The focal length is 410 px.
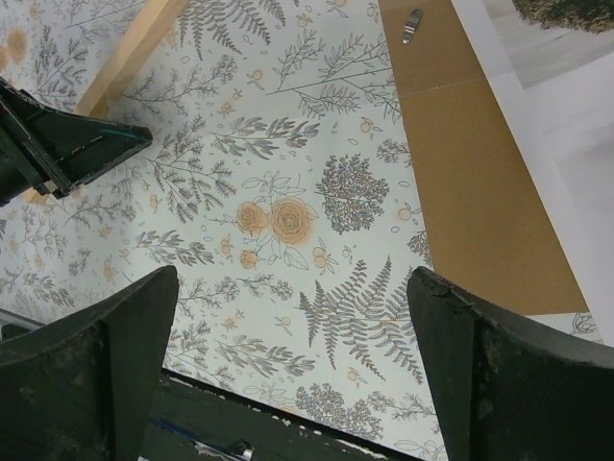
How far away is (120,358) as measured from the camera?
0.330 ft

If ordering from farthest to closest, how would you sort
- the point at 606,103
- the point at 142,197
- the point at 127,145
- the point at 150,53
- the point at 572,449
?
1. the point at 142,197
2. the point at 150,53
3. the point at 127,145
4. the point at 606,103
5. the point at 572,449

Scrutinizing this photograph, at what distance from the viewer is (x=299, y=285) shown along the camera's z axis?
35.6 centimetres

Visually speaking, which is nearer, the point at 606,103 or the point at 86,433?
the point at 86,433

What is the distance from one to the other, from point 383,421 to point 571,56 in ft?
0.97

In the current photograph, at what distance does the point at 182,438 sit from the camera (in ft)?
1.45

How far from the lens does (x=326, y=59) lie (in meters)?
0.32

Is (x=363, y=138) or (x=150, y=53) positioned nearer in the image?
(x=363, y=138)

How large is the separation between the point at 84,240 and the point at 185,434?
0.25 m

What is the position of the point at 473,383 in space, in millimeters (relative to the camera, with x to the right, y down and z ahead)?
(39, 36, 97)

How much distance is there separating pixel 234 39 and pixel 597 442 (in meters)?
0.37

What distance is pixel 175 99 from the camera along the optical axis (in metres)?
0.39

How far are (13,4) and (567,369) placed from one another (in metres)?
0.65

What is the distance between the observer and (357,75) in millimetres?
309

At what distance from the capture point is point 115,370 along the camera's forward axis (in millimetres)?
98

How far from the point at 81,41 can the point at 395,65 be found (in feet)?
1.16

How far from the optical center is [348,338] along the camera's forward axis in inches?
13.47

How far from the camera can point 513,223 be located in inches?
10.84

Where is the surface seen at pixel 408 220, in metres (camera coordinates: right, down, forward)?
(0.075, -0.007, 0.308)

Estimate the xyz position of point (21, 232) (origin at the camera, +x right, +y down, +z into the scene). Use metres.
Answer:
(-0.385, 0.002, 0.536)

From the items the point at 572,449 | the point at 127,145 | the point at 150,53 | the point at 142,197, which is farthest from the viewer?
the point at 142,197

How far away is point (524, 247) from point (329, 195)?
0.476 feet

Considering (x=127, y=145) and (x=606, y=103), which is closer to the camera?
(x=606, y=103)
